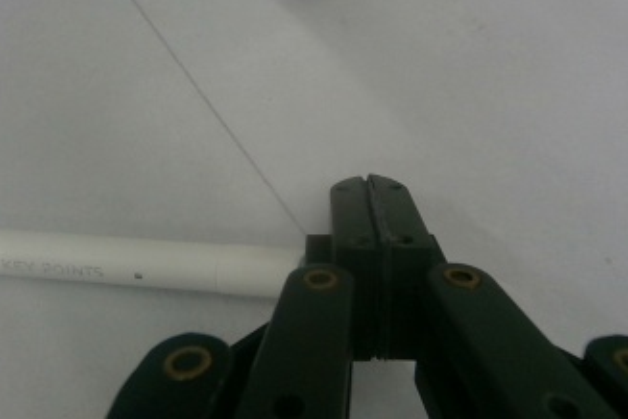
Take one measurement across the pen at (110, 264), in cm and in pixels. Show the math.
True size ≈ 1.2 cm
Endpoints: (109, 282), (112, 236)
Size in the image = √((112 − 109)² + (282 − 236)²) = 46 px
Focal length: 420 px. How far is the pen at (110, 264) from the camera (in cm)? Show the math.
Depth = focal length × true size / size in the image = 420 × 1.2 / 46 = 11.0 cm
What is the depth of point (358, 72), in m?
0.136
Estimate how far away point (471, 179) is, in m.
0.121
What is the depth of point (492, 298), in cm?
6.6
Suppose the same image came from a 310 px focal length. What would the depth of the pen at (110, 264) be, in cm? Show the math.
Depth = focal length × true size / size in the image = 310 × 1.2 / 46 = 8.1 cm
